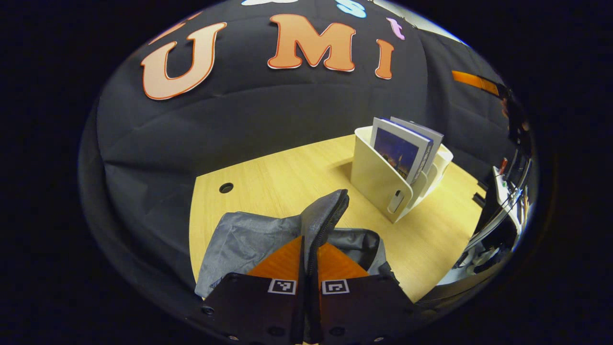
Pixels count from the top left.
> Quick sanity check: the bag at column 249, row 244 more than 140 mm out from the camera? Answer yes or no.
yes
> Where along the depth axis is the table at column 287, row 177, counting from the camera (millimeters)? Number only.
567
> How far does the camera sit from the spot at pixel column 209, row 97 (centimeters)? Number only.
39.0
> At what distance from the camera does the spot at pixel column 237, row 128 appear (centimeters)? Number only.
53.8
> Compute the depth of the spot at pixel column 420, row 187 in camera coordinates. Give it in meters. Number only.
0.340
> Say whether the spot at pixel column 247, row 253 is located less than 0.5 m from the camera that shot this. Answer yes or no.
yes
